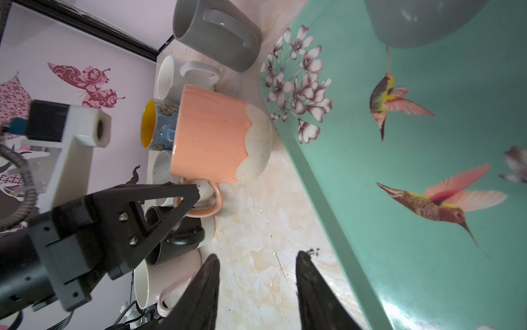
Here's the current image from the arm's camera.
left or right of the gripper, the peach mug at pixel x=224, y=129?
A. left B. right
A. left
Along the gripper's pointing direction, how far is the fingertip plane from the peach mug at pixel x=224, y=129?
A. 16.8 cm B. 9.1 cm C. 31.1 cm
B. 9.1 cm
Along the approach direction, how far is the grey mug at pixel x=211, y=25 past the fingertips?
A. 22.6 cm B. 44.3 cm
A. 22.6 cm
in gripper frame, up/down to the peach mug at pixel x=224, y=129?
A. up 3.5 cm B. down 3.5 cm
A. up 3.5 cm
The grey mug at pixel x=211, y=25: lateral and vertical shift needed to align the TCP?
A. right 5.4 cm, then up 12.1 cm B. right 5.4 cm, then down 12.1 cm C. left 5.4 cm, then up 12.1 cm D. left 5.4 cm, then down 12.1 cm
C. left 5.4 cm, then up 12.1 cm
